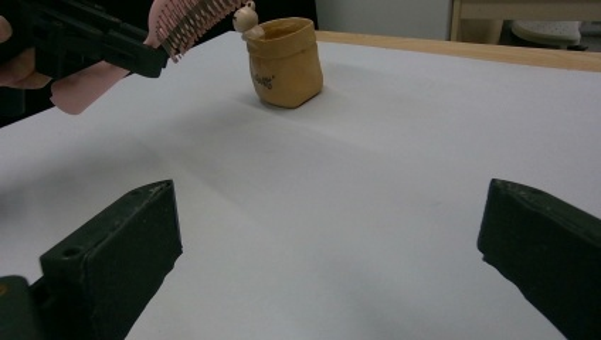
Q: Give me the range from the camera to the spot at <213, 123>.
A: The z-distance from the camera to the spot at <213, 123> is 0.355 metres.
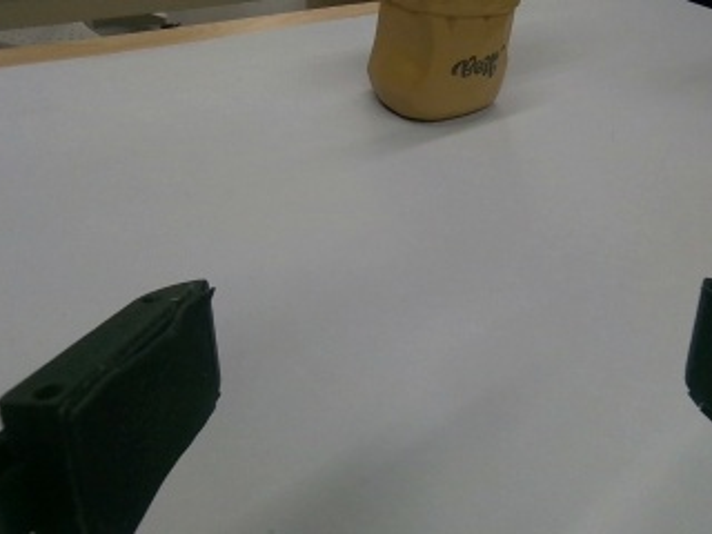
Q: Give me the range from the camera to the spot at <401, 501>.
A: The z-distance from the camera to the spot at <401, 501> is 0.129 metres.
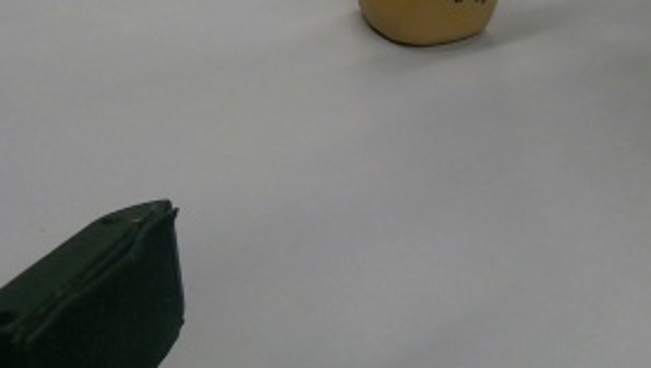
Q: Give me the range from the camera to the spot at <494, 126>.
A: The z-distance from the camera to the spot at <494, 126> is 0.240 metres.
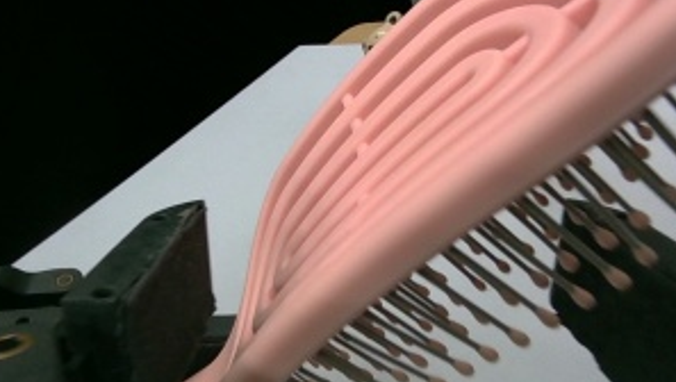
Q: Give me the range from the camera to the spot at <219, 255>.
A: The z-distance from the camera to the spot at <219, 255> is 0.358 metres.
